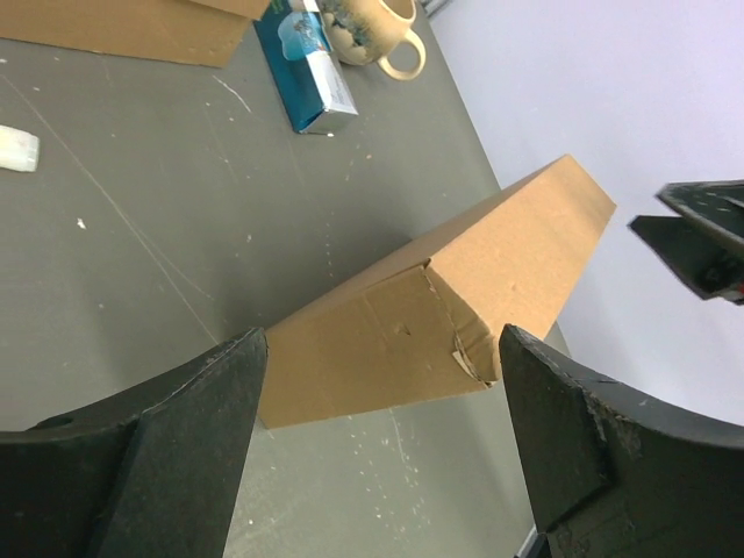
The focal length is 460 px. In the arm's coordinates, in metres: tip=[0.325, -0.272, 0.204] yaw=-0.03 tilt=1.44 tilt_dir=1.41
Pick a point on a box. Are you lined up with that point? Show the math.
Box: pixel (403, 334)
Where the gripper would land if it went straight down: (166, 425)
Gap right in the image: about 0.044 m
Gap up in the image: about 0.023 m
Image right, in the arm's axes = (cos(yaw), sin(yaw)) = (cos(-0.03), sin(-0.03)) = (1.000, -0.030)
Image up, in the arm's axes = (-sin(yaw), cos(yaw)) = (0.030, 1.000)
Move = gap right * image right + gap up * image up = 0.044 * (1.000, -0.030) + 0.023 * (0.030, 1.000) = (0.045, 0.022) m
Goal = tip + move = (0.325, -0.272) + (0.045, 0.022) = (0.370, -0.250) m
Distance to move = sqrt(0.045^2 + 0.022^2) = 0.050 m
Lined up (within 0.02 m)? 0.050 >= 0.02, so no
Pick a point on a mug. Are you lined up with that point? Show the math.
Mug: pixel (365, 29)
Where the gripper would land if it went straight down: (166, 425)
Gap right in the image: about 0.077 m
Gap up in the image: about 0.386 m
Image right, in the arm's axes = (cos(yaw), sin(yaw)) = (cos(-0.03), sin(-0.03)) = (1.000, -0.030)
Image up, in the arm's axes = (-sin(yaw), cos(yaw)) = (0.030, 1.000)
Move = gap right * image right + gap up * image up = 0.077 * (1.000, -0.030) + 0.386 * (0.030, 1.000) = (0.089, 0.384) m
Goal = tip + move = (0.325, -0.272) + (0.089, 0.384) = (0.414, 0.112) m
Distance to move = sqrt(0.089^2 + 0.384^2) = 0.394 m
Lined up (within 0.02 m)? 0.394 >= 0.02, so no
